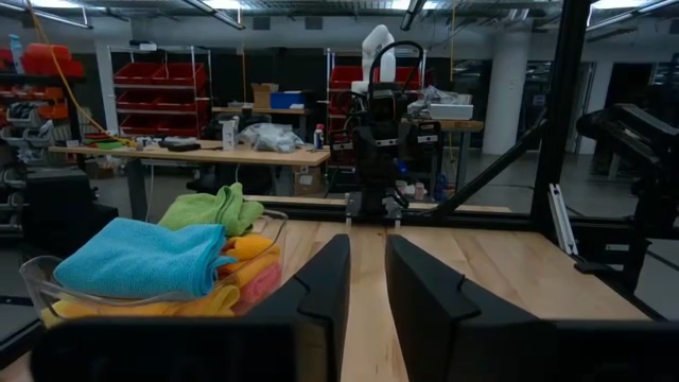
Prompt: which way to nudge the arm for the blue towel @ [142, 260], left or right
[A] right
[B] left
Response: B

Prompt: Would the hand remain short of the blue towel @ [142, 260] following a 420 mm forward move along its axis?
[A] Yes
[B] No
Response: B

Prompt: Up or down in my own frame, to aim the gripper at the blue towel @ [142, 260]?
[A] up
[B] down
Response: B

